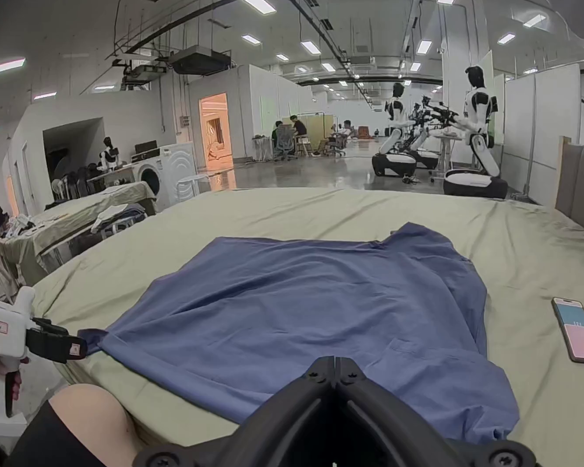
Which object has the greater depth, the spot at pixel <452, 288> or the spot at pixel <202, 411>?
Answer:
The spot at pixel <452, 288>
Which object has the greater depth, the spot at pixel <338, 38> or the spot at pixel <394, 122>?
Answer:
The spot at pixel <338, 38>
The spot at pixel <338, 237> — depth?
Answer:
643 mm
